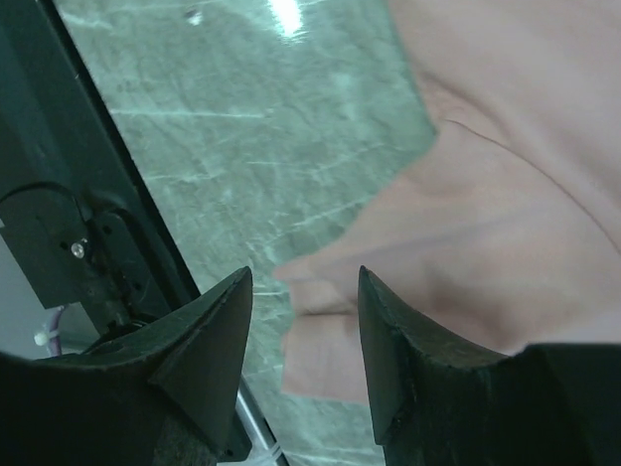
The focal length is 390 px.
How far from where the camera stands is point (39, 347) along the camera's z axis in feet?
1.02

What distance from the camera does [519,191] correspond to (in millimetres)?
179

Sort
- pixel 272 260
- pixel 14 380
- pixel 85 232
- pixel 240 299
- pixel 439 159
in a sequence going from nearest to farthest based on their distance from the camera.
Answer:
1. pixel 14 380
2. pixel 240 299
3. pixel 439 159
4. pixel 272 260
5. pixel 85 232

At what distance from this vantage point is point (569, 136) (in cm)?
16.5

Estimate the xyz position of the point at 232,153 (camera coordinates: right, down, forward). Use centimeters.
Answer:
(-4.2, -4.3, 21.1)

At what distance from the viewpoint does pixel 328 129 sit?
0.19m

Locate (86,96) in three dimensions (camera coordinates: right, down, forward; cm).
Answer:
(-12.7, -7.7, 22.1)

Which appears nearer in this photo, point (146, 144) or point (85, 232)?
point (146, 144)

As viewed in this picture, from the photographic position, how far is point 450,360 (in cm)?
6.5

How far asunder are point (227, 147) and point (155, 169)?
0.05 meters

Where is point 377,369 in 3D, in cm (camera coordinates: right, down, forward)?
(1.7, 3.5, 10.0)

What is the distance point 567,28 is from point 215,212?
0.617ft

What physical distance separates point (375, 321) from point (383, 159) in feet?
0.35

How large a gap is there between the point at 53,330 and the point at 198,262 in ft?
0.51

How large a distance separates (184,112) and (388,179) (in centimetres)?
11.4

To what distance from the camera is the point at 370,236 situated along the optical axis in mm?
207

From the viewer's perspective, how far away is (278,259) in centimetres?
22.7

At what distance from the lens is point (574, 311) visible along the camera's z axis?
192 millimetres

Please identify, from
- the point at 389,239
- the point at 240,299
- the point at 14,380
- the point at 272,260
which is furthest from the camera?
the point at 272,260

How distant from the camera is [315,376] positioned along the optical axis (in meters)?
0.25

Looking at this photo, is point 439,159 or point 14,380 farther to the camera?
point 439,159

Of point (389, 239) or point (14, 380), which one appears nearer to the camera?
point (14, 380)

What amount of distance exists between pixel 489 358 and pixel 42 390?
0.06 meters
